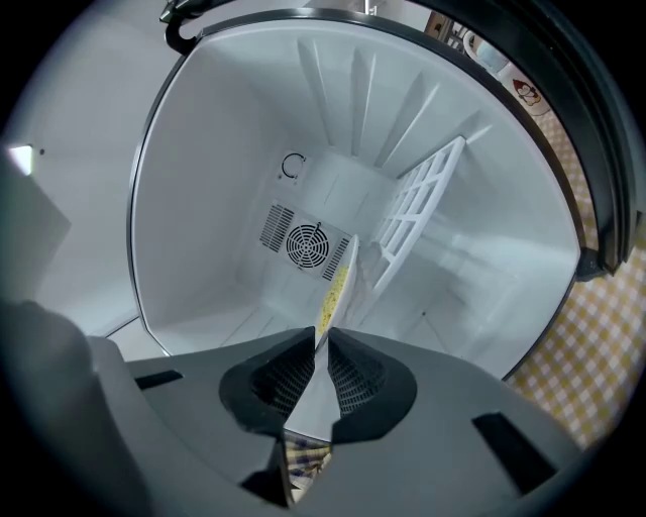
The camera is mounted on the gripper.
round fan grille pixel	x=304, y=243
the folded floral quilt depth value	not in this picture
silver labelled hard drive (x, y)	not visible
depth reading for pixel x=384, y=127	11.4 centimetres
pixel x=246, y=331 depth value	24.9 centimetres
